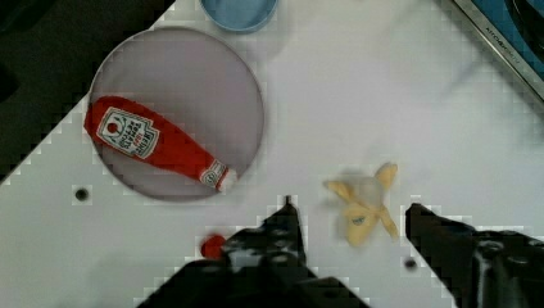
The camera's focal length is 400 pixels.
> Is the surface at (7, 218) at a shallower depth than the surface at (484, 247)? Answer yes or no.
no
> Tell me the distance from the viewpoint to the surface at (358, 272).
23.2in
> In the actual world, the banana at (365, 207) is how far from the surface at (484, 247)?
18.7in
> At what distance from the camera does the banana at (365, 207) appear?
23.2in
